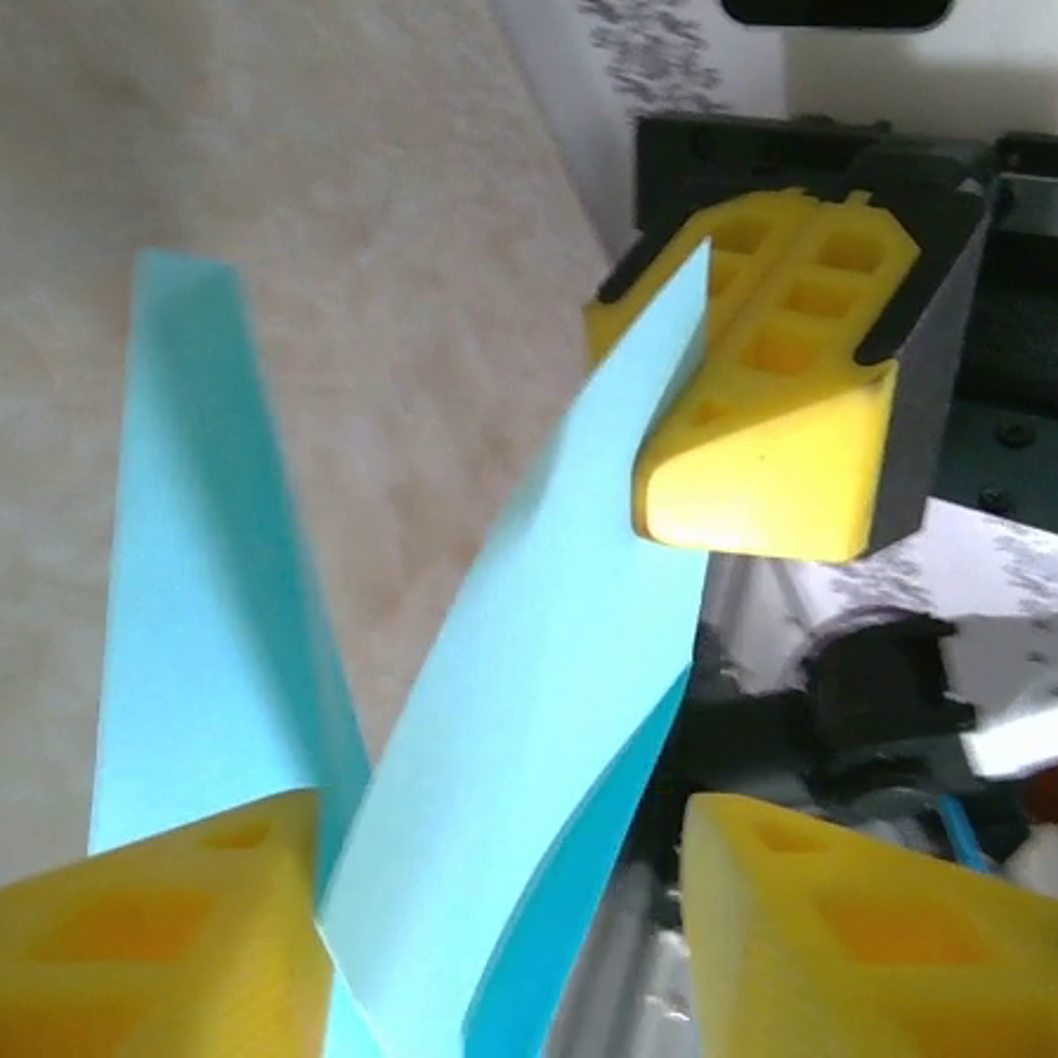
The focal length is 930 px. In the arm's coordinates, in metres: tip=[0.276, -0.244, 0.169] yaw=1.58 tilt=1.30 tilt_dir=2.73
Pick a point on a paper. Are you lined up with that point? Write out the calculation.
Paper: pixel (560, 645)
Where the gripper would land if it went straight down: (411, 857)
Offset right in the image: about 0.016 m
Offset up in the image: about 0.029 m
Image right, in the arm's axes = (cos(yaw), sin(yaw)) = (cos(1.58), sin(1.58)) = (-0.009, 1.000)
Image up, in the arm's axes = (-sin(yaw), cos(yaw)) = (-1.000, -0.009)
Move = offset right * image right + offset up * image up = 0.016 * (-0.009, 1.000) + 0.029 * (-1.000, -0.009) = (-0.029, 0.016) m
Target = tip + move = (0.276, -0.244) + (-0.029, 0.016) = (0.247, -0.228) m
Distance to move = sqrt((-0.029)^2 + 0.016^2) = 0.033 m
Lined up (within 0.02 m)? 0.033 >= 0.02, so no
